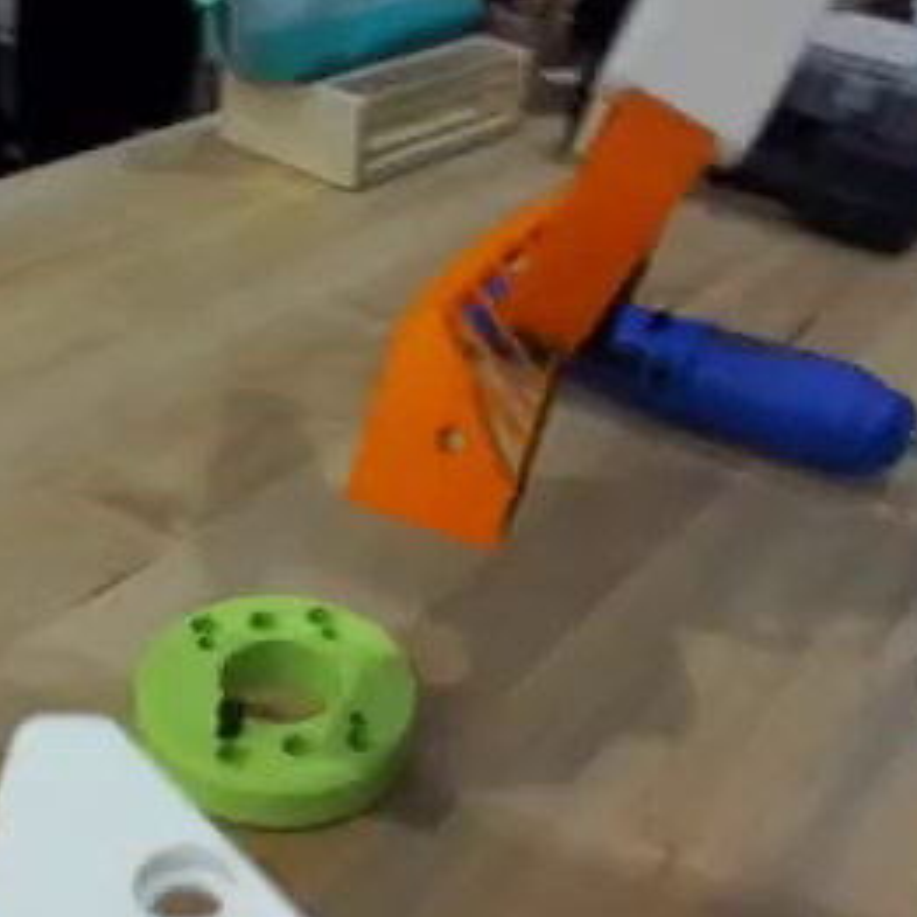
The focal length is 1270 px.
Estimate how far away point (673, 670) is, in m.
0.444
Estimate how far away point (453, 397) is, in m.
0.296
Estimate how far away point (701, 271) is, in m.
0.723
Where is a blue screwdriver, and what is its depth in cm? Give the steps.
Location: (757, 386)
Edges: (735, 445), (766, 341)
Size in the image = √((766 − 735)² + (445 − 341)²) = 109 px
True size ≈ 4.6 cm
Depth = focal length × true size / size in the image = 1270 × 4.6 / 109 = 53.6 cm
